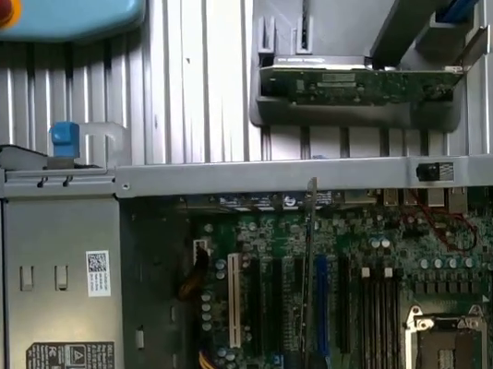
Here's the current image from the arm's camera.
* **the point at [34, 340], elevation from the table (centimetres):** 16.7
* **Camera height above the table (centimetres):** 36.7
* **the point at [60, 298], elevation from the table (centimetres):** 16.6
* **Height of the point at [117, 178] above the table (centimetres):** 17.0
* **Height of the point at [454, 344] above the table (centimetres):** 2.1
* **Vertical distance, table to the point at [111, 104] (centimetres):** 0.0
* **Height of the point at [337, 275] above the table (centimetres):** 1.9
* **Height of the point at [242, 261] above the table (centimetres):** 2.4
